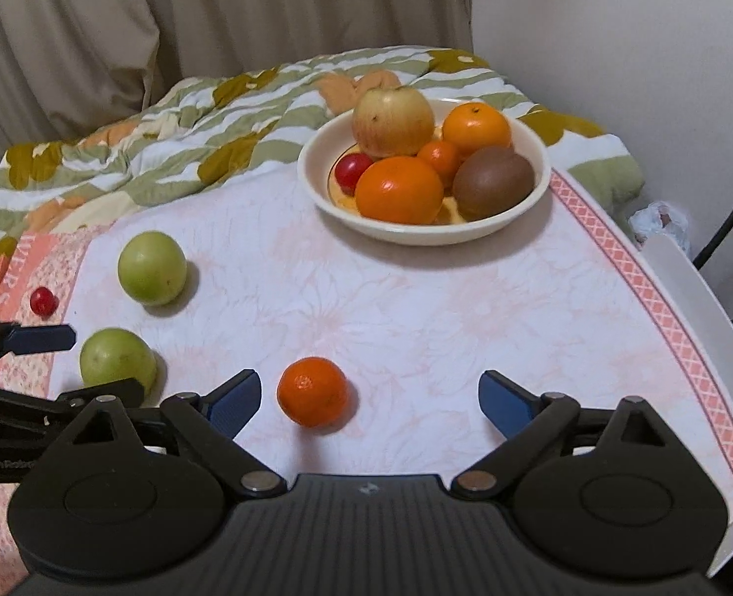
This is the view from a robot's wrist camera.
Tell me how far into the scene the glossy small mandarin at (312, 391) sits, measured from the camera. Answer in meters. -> about 0.169 m
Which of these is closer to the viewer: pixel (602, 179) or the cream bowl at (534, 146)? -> the cream bowl at (534, 146)
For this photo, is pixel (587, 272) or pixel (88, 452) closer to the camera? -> pixel (88, 452)
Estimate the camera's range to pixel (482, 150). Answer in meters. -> about 0.244 m
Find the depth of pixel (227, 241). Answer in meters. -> about 0.281 m
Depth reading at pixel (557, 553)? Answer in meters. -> about 0.037 m
